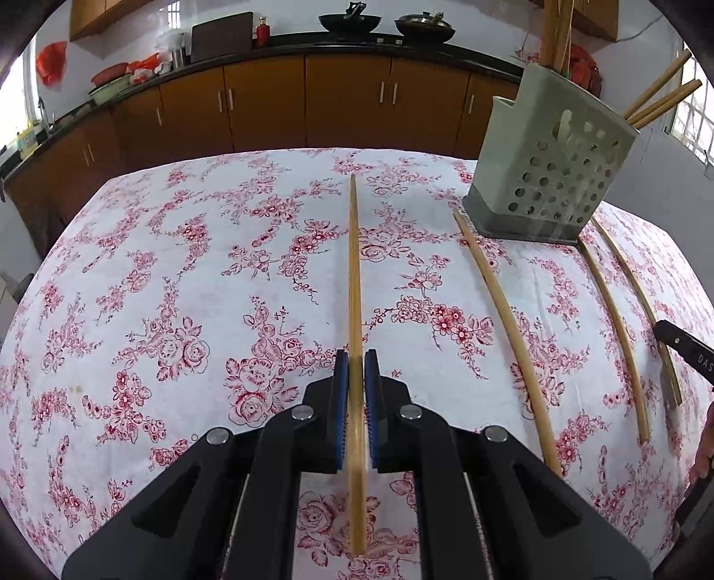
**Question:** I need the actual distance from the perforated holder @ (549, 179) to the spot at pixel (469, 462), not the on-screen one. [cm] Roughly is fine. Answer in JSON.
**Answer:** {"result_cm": 20}

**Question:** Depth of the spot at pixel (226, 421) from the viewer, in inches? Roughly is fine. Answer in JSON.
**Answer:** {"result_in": 4}

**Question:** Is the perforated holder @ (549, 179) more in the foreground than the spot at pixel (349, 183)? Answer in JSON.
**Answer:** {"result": true}

